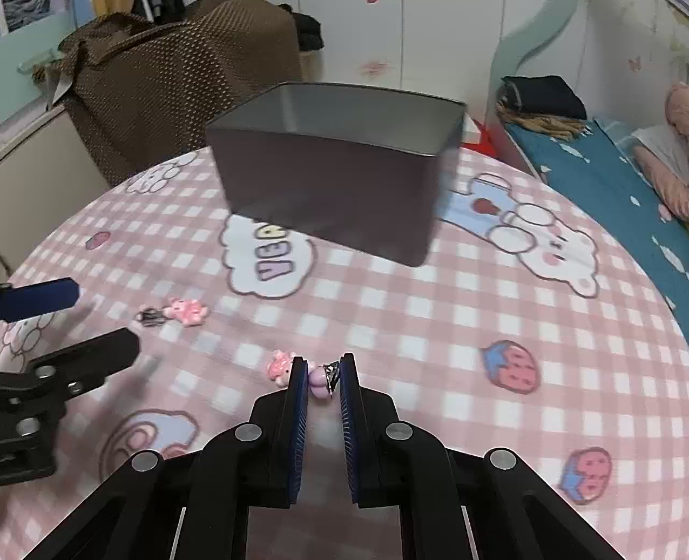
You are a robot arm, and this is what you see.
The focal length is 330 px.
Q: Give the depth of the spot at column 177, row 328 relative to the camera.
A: 0.163 meters
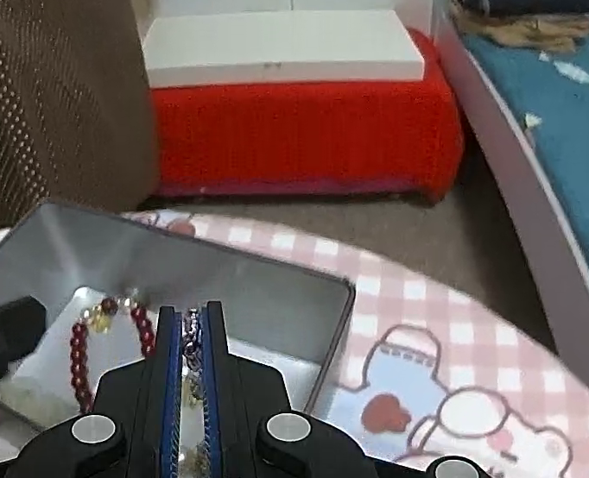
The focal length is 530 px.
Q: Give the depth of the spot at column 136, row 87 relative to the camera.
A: 0.999 meters
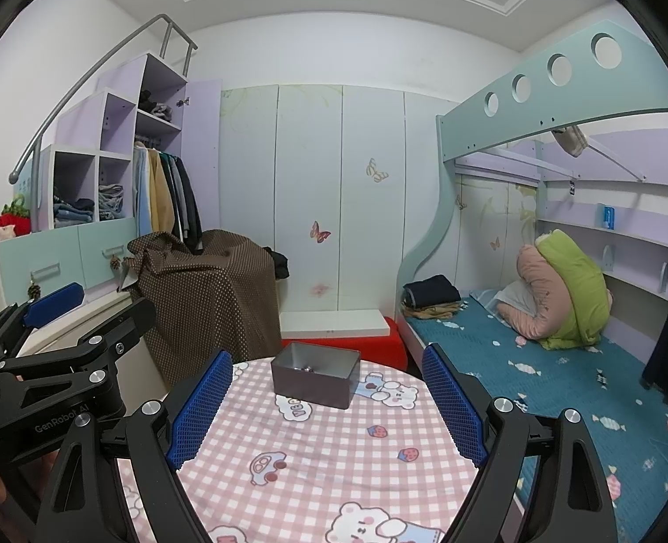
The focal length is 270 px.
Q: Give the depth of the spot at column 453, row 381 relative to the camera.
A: 0.090 meters
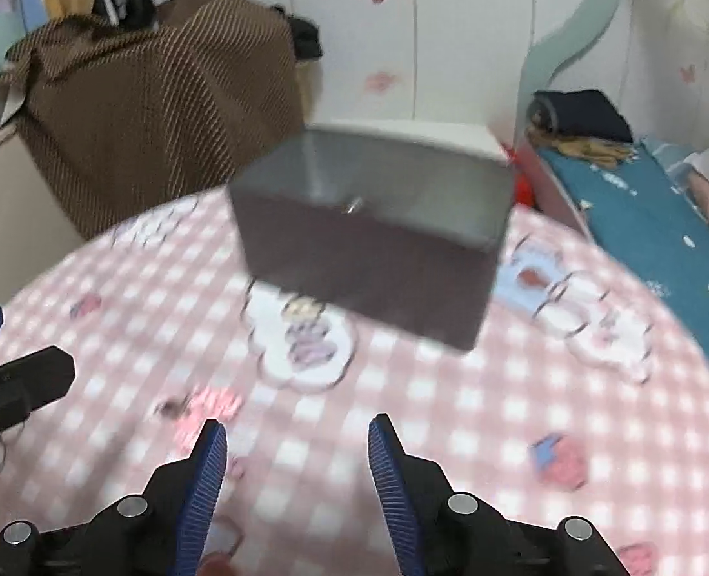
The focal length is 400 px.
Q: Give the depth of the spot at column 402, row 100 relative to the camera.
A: 1.325 meters
